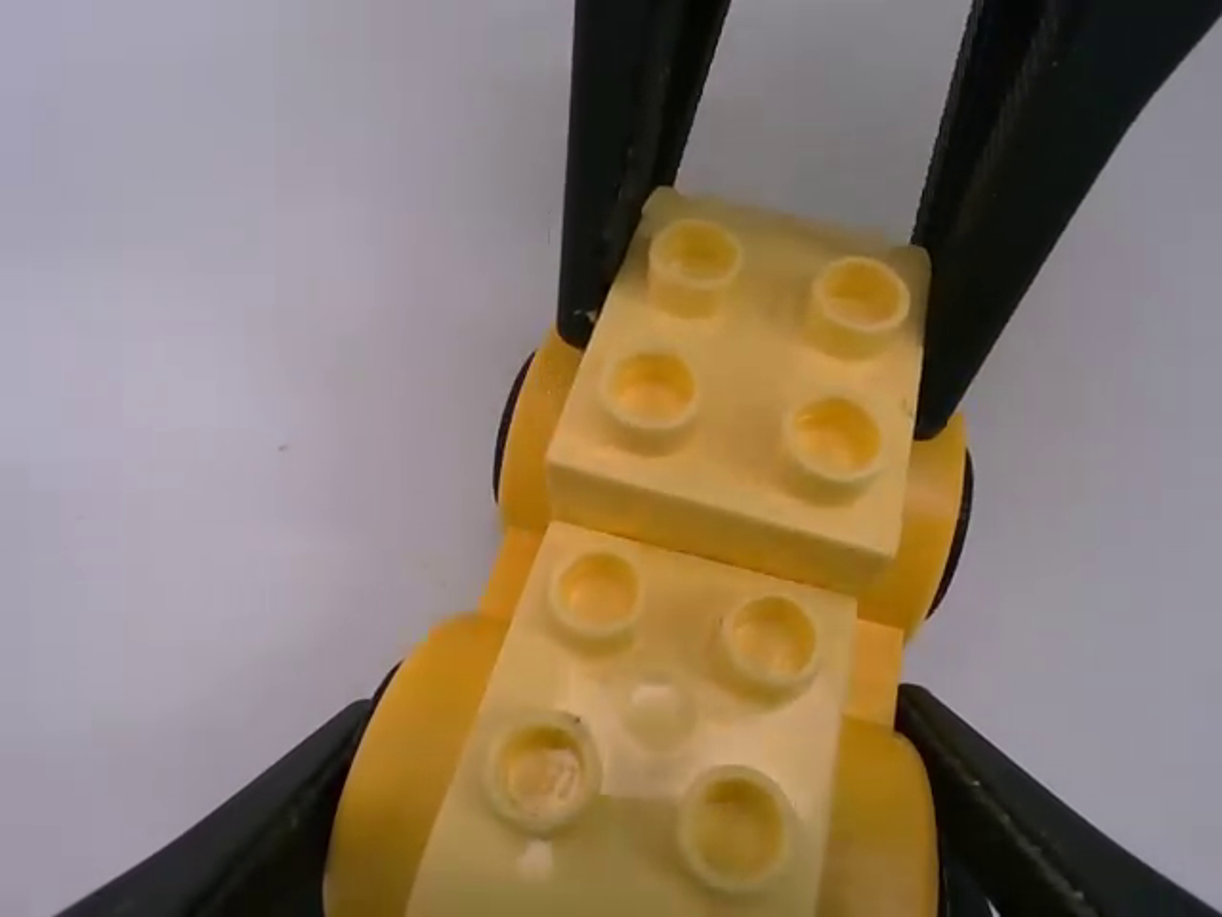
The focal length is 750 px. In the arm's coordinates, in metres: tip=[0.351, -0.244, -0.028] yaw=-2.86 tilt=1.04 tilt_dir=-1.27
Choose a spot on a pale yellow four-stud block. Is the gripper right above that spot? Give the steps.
Pale yellow four-stud block: pixel (667, 736)
Where the gripper would land: (631, 736)
Error right in the picture: about 0.005 m
Error up in the picture: about -0.009 m
Picture right, in the arm's axes = (cos(yaw), sin(yaw)) = (cos(-2.86), sin(-2.86)) = (-0.961, -0.278)
Picture up, in the arm's axes = (-sin(yaw), cos(yaw)) = (0.278, -0.961)
Move = error right * picture right + error up * picture up = 0.005 * (-0.961, -0.278) + (-0.009) * (0.278, -0.961) = (-0.007, 0.007) m
Goal = tip + move = (0.351, -0.244) + (-0.007, 0.007) = (0.344, -0.237) m
Length of the move = sqrt((-0.007)^2 + 0.007^2) = 0.010 m
Lined up (within 0.02 m)? 0.010 < 0.02, so yes
